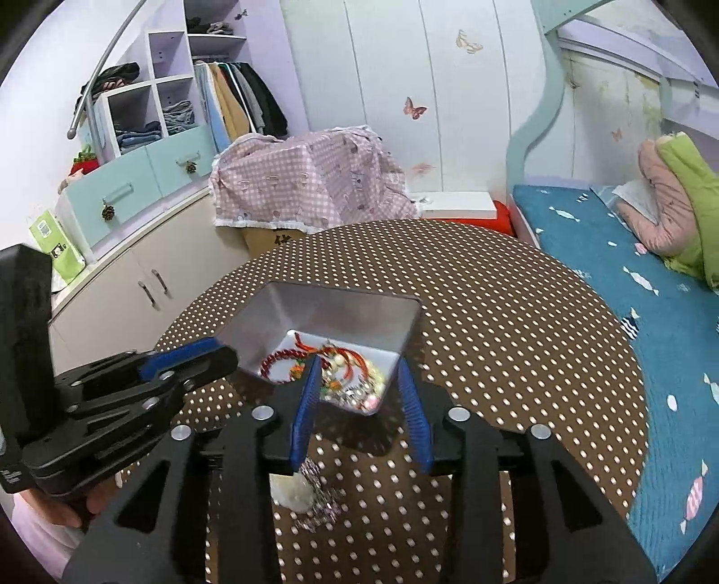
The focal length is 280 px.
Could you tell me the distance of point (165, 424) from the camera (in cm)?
8.5

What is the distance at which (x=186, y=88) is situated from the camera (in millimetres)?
847

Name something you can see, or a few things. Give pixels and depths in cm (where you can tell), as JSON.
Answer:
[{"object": "cardboard box", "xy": [264, 241], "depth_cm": 115.7}, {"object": "teal cover", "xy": [629, 270]}, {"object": "chain", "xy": [321, 499]}]

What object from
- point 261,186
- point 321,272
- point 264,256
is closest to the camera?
point 321,272

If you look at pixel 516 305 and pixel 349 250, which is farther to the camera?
pixel 349 250

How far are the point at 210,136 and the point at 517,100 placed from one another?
1541mm

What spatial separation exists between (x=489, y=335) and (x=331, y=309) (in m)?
0.14

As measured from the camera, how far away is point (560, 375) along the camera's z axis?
180mm

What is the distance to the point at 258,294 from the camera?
0.24 m

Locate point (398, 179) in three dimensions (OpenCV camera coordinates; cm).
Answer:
(19.4, -56.4, 128.8)

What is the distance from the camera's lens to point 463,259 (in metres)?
0.34

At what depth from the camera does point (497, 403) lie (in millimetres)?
180

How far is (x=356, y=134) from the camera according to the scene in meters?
1.15

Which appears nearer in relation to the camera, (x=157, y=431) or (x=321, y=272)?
(x=157, y=431)

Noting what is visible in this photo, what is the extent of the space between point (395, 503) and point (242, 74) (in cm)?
168.6

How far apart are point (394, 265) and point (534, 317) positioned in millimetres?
187

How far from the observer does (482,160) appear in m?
1.30

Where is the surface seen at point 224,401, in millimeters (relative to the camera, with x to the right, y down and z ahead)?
(-127, 102, 226)
